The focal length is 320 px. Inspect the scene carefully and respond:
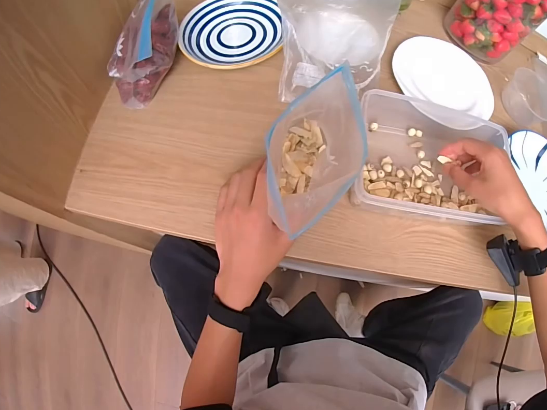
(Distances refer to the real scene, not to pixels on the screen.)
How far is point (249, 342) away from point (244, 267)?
265 millimetres

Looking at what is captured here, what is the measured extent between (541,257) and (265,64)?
459 millimetres

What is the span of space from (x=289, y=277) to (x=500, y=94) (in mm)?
962

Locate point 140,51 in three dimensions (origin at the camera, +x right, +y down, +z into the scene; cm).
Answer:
(-16.2, -17.5, 31.5)

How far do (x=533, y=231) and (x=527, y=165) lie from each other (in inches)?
9.23

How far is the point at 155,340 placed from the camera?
1.13 m

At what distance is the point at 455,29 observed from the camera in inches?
18.47

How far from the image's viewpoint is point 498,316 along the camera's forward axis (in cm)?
110.3

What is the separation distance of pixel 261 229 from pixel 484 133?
0.38 m

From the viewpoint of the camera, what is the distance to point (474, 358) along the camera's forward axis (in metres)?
1.14

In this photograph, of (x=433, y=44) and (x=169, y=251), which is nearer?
(x=433, y=44)

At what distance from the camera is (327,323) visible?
625 millimetres

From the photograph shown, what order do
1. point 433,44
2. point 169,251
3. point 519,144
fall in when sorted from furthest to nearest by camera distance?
point 169,251 → point 433,44 → point 519,144

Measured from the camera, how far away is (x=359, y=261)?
1.255 ft

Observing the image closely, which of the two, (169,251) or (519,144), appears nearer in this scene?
(519,144)

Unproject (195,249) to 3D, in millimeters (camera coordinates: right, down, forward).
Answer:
(-166, 89, 651)

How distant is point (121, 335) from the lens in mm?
1125

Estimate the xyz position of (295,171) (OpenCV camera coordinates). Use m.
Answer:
(0.024, -0.037, 0.351)

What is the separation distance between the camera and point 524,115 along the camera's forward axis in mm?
451

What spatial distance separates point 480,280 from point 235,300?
13.23 inches

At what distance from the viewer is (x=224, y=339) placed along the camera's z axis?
34.9 cm

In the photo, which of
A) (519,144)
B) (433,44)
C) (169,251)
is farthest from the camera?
(169,251)
